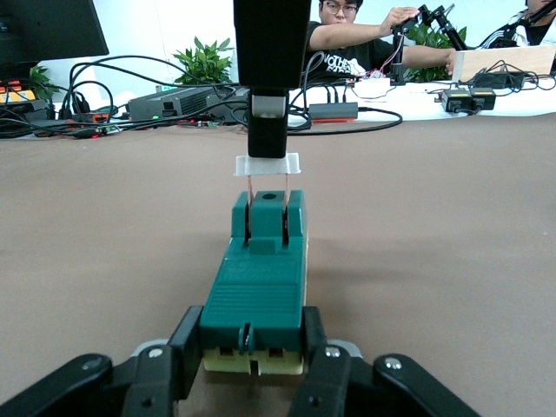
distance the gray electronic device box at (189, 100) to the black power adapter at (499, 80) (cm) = 81.5
